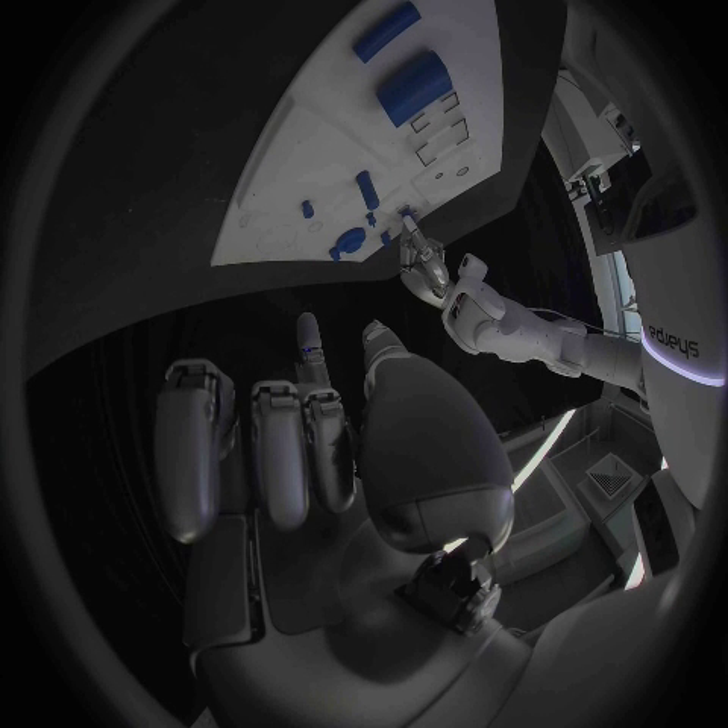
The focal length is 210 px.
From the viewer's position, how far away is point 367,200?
0.676 ft

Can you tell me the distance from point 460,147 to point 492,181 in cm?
20.8

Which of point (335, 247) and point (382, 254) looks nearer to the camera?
point (335, 247)

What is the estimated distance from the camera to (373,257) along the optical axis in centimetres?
54.8

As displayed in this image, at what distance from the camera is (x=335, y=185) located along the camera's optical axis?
0.677 feet

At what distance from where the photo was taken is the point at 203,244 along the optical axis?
202 millimetres

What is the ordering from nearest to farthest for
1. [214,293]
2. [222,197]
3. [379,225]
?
1. [222,197]
2. [214,293]
3. [379,225]

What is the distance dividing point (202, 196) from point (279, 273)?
246mm

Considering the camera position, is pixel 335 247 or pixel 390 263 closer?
pixel 335 247

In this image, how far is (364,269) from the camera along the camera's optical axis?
61.5 cm

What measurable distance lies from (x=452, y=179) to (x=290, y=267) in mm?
339

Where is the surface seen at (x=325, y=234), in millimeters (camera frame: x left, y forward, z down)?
(57, 323, -178)

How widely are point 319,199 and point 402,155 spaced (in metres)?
0.12

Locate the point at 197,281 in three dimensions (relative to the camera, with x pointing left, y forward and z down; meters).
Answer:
(0.257, 0.256, -0.104)

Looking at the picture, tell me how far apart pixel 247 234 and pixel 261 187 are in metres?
0.09

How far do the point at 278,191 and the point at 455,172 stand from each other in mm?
280

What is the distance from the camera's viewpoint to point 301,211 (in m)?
0.22

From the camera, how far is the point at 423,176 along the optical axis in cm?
25.4

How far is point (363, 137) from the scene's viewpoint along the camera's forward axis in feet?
0.53

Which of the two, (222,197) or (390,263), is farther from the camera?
(390,263)

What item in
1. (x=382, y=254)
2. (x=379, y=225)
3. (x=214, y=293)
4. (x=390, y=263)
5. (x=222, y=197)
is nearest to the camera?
(x=222, y=197)

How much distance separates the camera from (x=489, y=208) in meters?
0.47

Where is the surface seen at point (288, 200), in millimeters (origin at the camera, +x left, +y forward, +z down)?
(79, 195, -147)
